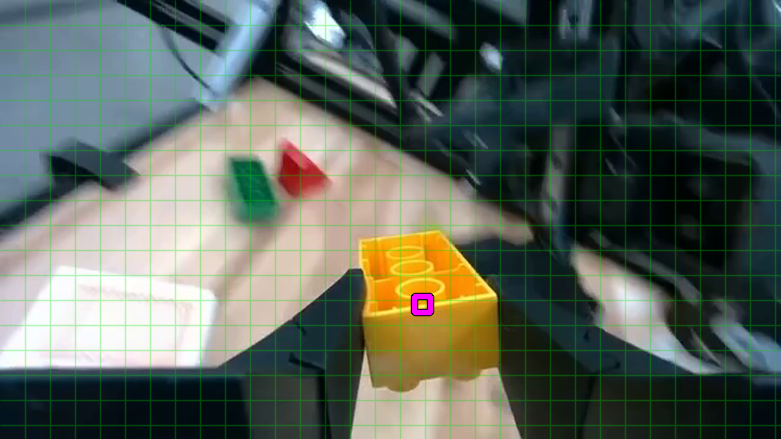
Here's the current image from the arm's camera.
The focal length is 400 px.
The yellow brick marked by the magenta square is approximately 3.1 cm in width.
